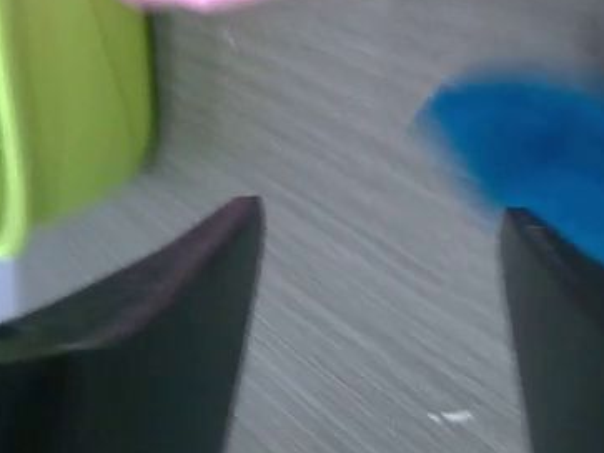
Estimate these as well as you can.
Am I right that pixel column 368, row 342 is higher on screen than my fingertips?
no

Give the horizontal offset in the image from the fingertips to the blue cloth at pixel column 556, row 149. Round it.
right 5cm

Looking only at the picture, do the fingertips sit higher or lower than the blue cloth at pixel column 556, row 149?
lower

